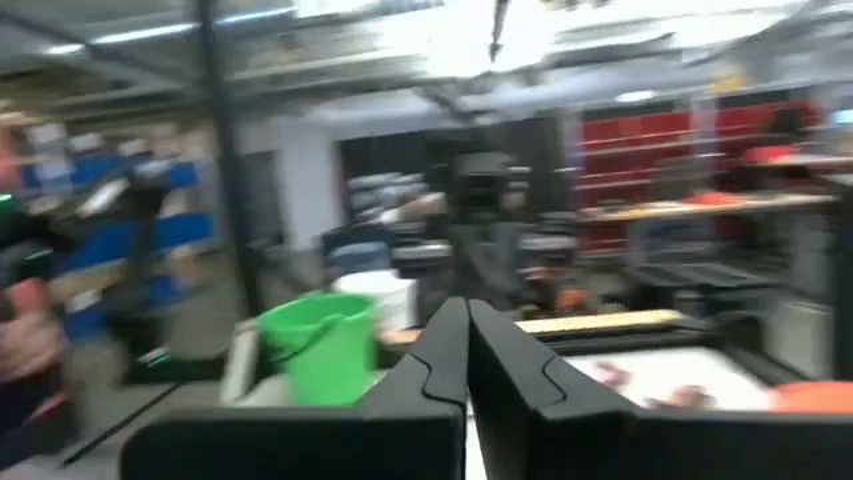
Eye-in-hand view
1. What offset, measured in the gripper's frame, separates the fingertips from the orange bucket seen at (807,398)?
Right: 10.9 inches, down: 6.6 inches, forward: 6.6 inches
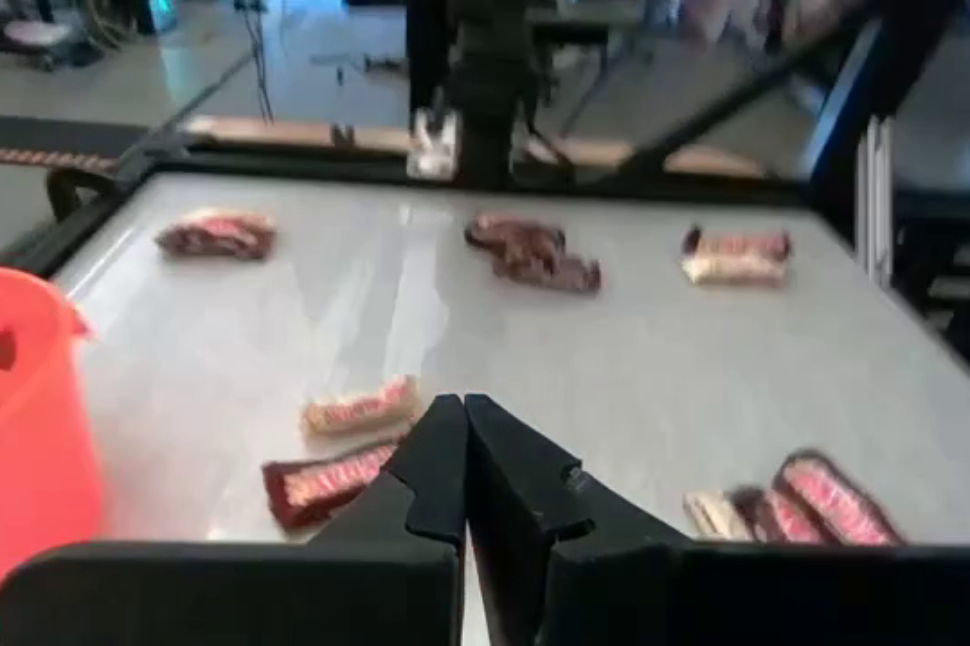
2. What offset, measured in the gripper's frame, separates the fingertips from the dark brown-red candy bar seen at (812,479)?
Right: 8.9 inches, down: 5.7 inches, forward: 7.7 inches
